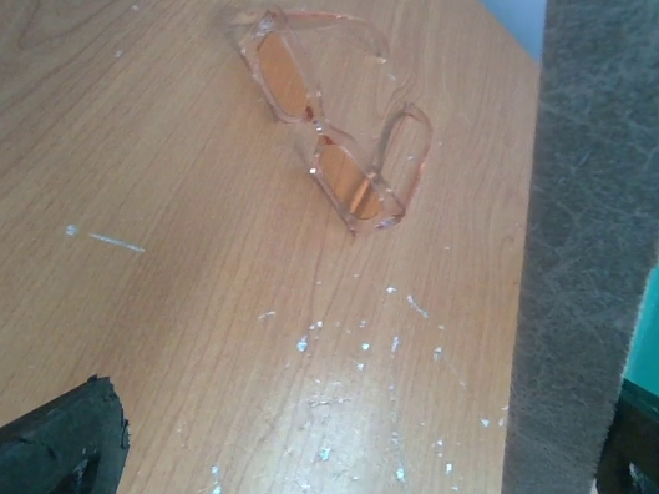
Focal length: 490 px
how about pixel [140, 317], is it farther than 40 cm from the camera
no
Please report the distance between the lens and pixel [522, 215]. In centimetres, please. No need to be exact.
45 cm
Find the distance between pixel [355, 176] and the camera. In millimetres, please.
330 mm
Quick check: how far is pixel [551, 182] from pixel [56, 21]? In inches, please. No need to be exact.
10 in
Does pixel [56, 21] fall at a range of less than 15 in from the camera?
yes
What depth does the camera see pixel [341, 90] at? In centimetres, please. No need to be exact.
35 cm
